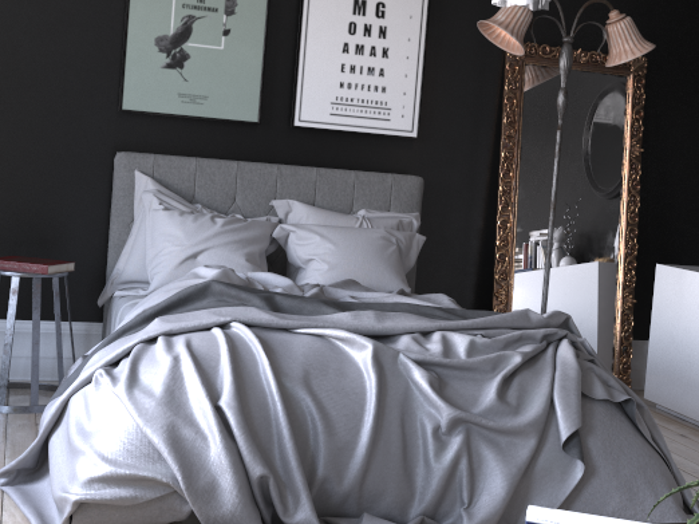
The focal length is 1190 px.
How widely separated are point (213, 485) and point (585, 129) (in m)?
4.22

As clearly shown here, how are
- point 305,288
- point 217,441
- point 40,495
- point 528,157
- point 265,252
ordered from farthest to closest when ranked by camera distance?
point 528,157, point 265,252, point 305,288, point 40,495, point 217,441

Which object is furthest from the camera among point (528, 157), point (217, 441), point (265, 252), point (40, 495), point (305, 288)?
point (528, 157)

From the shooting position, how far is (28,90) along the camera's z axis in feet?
21.9

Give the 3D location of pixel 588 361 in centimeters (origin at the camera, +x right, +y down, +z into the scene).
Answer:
(101, 42, 495)

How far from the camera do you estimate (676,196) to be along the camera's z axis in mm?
7757

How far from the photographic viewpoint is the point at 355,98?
7078 mm

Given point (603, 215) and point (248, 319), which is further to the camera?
point (603, 215)

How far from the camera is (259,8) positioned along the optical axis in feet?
22.6

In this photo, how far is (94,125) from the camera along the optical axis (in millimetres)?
6770

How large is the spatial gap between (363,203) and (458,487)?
2891 mm

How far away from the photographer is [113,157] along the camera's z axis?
681 cm

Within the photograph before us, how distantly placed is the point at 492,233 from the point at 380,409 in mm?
3207

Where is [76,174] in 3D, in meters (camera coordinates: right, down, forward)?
(-1.50, -0.49, 6.77)

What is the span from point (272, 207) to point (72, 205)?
1.09 m

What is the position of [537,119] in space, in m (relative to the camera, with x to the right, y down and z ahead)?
(1.18, -0.89, 7.38)

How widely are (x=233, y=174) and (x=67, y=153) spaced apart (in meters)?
0.91

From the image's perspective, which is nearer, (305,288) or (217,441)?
(217,441)

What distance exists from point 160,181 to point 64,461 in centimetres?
259

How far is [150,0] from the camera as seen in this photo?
6726 mm

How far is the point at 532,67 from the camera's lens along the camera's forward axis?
736cm

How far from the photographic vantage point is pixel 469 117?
7326mm

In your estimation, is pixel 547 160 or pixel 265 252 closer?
pixel 265 252
